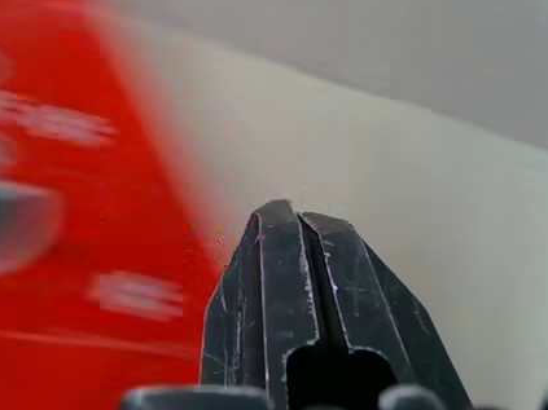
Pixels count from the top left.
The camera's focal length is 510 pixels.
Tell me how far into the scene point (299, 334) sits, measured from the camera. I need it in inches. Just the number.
2.4
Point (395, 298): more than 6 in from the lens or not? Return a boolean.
False
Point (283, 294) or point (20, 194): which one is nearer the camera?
point (283, 294)
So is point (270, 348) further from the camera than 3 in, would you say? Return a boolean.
False
